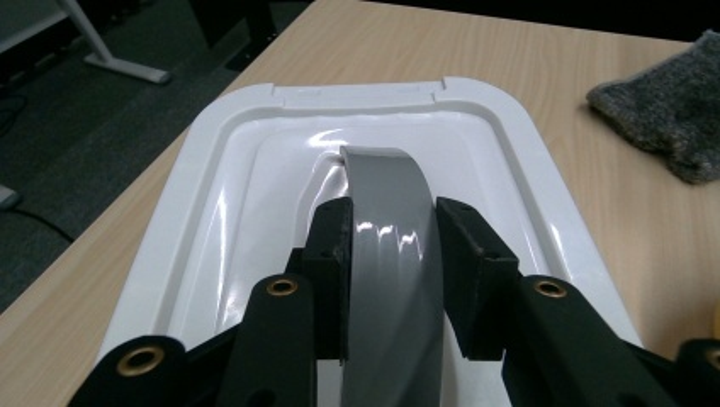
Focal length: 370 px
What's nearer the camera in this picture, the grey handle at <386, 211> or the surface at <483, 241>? surface at <483, 241>
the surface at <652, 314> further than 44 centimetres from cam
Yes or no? No.
